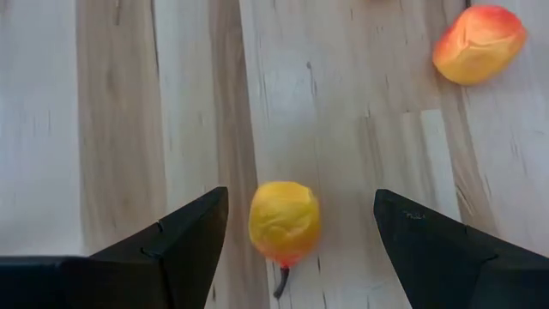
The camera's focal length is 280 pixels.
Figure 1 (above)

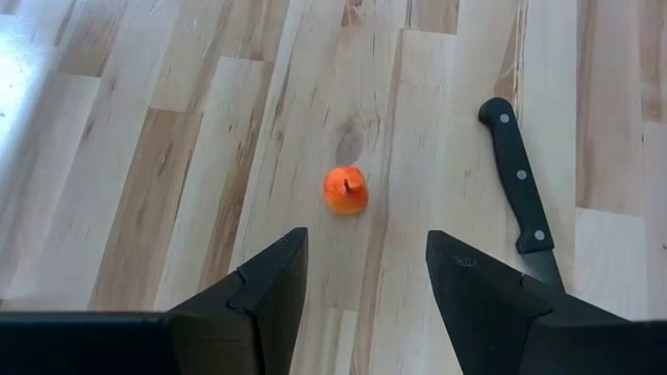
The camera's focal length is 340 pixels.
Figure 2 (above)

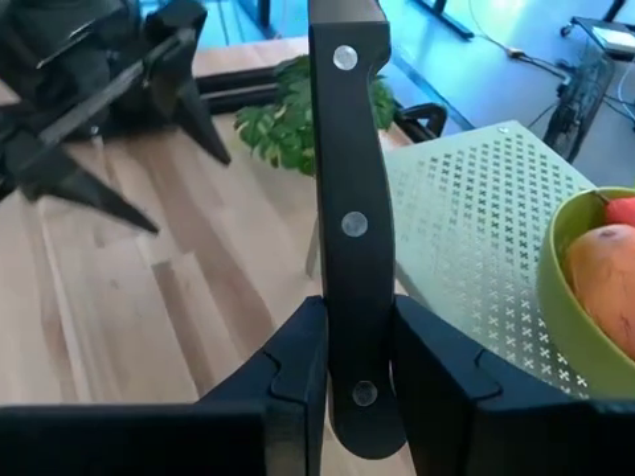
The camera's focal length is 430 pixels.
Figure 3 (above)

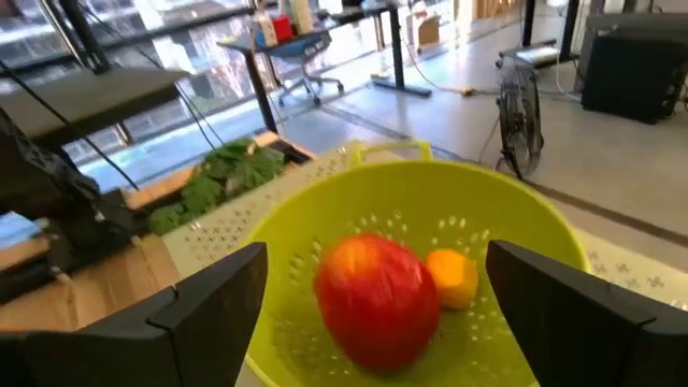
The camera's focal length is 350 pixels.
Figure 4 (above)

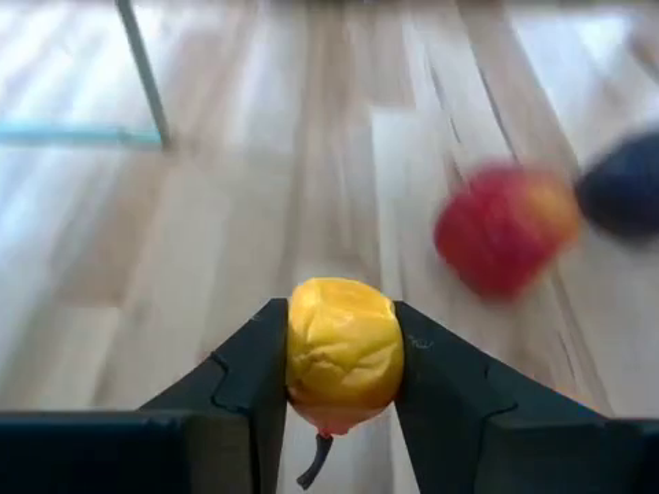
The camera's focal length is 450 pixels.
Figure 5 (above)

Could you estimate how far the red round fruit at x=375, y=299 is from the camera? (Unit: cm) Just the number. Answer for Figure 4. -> 14.7
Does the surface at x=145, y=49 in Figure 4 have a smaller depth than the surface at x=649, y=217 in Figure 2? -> no
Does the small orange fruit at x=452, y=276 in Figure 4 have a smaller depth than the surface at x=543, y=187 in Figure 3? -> yes
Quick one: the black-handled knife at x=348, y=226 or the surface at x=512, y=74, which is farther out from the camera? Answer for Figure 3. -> surface at x=512, y=74
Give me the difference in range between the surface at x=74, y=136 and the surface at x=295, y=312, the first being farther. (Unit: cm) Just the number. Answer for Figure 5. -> 21.0
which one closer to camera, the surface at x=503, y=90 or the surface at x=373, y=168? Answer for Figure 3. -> surface at x=373, y=168
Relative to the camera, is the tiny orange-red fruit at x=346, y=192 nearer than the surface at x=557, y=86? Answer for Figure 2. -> yes
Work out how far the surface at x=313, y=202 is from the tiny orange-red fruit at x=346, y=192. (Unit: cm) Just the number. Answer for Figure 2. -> 3.6
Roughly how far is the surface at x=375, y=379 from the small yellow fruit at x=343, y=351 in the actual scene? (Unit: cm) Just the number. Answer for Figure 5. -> 0.8
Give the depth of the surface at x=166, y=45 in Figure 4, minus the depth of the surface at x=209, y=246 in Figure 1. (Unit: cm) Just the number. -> 310.2
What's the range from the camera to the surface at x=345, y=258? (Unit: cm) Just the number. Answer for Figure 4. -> 16.1
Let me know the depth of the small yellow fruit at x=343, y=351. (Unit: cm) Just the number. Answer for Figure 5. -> 8.7
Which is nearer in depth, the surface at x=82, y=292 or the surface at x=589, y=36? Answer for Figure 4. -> surface at x=82, y=292
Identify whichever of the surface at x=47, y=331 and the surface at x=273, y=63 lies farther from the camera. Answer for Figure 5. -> surface at x=273, y=63
